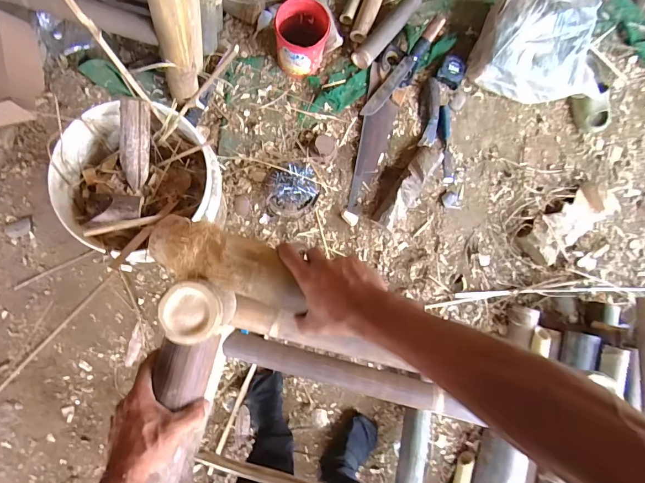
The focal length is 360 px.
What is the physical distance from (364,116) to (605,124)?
0.720 m

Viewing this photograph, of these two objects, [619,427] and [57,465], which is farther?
[57,465]

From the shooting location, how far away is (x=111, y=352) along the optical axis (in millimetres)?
940

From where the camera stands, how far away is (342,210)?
3.492 ft

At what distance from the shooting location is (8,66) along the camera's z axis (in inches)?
32.14

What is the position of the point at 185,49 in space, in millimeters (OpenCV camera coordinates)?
(-323, -451, 816)

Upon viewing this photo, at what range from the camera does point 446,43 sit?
111.1 cm

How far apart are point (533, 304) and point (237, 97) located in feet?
3.410

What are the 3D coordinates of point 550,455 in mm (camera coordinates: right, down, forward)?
(153, 146, 266)

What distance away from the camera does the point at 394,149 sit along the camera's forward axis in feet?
3.593

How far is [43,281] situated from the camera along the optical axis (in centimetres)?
90.7

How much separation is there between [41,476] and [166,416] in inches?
33.83

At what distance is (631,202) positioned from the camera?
3.864 ft

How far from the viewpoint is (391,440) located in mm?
1037

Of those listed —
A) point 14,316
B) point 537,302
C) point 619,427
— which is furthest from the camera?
point 537,302

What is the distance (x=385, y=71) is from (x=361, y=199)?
0.376 metres

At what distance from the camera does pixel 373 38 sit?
106.5 centimetres

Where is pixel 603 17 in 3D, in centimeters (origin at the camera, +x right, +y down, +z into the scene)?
(82.5, -66.7, 117.5)

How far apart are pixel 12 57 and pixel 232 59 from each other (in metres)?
0.560

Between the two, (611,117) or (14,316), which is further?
(611,117)

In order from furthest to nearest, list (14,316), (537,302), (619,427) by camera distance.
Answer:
1. (537,302)
2. (14,316)
3. (619,427)

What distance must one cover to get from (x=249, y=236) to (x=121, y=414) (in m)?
0.659
